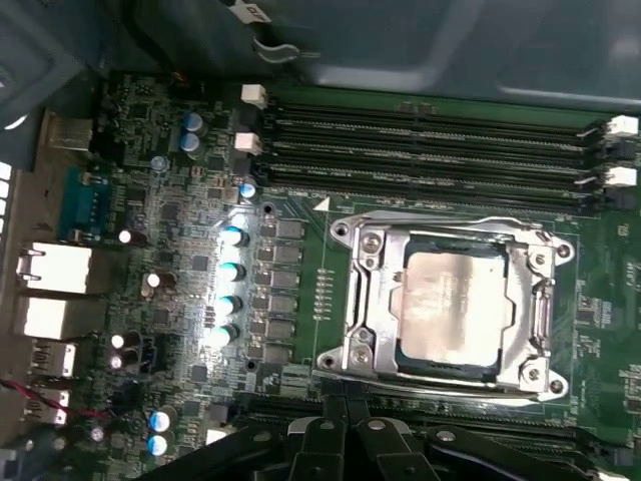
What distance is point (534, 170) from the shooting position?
0.170 metres

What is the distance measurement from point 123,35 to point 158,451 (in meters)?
0.162

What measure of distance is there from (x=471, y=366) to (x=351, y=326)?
5.2 cm

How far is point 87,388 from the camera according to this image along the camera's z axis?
162mm

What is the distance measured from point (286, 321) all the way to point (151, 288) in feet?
0.196

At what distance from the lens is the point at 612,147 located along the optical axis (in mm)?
157

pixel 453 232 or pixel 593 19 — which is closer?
pixel 593 19

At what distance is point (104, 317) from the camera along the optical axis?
0.558ft

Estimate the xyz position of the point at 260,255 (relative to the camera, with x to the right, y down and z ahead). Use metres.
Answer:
(-0.026, 0.004, 0.171)

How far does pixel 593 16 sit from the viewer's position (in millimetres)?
121

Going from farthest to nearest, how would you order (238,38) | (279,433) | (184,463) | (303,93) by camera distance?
(303,93) > (238,38) > (279,433) > (184,463)

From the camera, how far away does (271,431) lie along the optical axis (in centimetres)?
10.8

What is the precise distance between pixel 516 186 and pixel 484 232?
0.084 ft

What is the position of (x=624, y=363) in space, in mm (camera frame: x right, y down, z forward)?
(128, 50, 165)

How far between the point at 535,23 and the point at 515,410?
14.5cm

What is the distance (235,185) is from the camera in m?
0.175

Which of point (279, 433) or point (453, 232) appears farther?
point (453, 232)

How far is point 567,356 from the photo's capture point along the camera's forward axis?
0.543 feet

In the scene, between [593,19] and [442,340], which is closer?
[593,19]

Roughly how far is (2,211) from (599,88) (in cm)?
23.1

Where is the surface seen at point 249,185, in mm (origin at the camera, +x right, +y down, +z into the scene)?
(-30, -25, 166)

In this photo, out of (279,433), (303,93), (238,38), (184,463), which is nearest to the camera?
(184,463)

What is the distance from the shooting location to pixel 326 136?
174 millimetres
